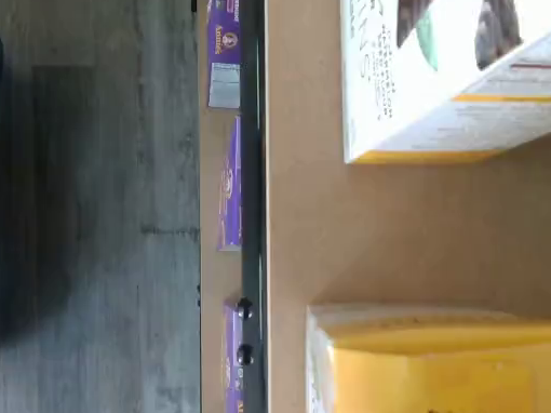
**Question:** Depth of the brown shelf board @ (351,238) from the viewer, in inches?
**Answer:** About 9.8in from the camera.

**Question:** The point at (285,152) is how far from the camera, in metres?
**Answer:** The depth is 0.248m.

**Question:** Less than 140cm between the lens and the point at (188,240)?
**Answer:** yes

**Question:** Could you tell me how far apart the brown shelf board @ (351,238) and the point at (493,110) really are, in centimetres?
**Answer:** 9.0cm

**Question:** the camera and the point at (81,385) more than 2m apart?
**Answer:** no

